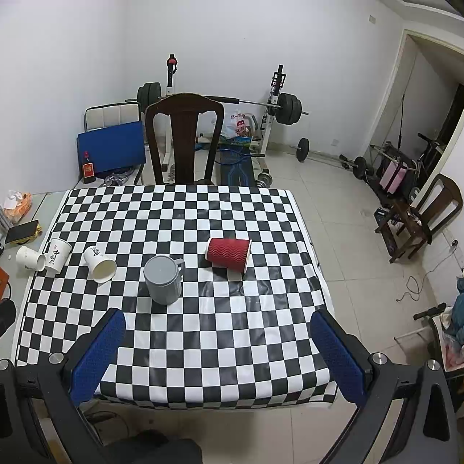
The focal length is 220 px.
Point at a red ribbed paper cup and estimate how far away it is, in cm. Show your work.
Pixel: (225, 253)
Edge pixels: (207, 248), (248, 256)
Size in the image = sqrt((248 - 207)^2 + (256 - 248)^2) = 42 px
Physical size: about 10.6 cm
Depth = focal length * physical size / size in the image = 220 * 10.6 / 42 = 55.5 cm
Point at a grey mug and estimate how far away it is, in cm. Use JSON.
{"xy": [163, 272], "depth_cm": 46.1}
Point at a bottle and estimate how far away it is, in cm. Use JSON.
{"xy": [86, 167], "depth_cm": 115.9}
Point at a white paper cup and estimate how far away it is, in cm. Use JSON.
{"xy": [102, 267], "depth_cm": 51.4}
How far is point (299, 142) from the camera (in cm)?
236.5
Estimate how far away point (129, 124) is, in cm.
115.7
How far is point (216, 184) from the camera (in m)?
1.83
